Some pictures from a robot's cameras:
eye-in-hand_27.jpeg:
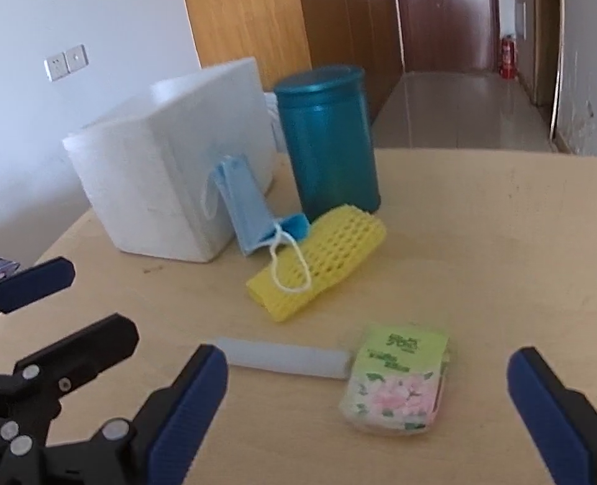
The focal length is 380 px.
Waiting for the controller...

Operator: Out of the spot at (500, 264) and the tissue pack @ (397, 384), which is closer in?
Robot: tissue pack @ (397, 384)
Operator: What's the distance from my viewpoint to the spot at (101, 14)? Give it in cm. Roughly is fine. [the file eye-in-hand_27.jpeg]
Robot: 112
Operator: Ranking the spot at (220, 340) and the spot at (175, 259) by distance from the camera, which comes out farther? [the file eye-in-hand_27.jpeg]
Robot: spot at (175, 259)
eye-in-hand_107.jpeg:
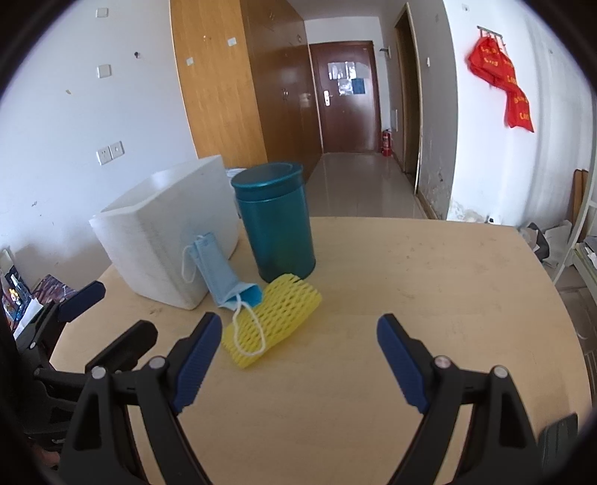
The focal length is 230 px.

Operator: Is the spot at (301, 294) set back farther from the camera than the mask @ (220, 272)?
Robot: No.
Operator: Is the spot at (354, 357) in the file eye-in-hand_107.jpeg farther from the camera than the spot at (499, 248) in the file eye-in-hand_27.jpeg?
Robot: No.
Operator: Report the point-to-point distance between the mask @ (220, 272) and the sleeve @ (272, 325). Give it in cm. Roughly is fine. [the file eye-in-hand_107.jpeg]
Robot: 11
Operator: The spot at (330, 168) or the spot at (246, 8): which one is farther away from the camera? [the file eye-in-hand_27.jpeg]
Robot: spot at (246, 8)
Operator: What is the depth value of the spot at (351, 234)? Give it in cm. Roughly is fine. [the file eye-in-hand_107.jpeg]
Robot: 37
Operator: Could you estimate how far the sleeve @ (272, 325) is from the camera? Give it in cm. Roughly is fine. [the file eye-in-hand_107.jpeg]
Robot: 22
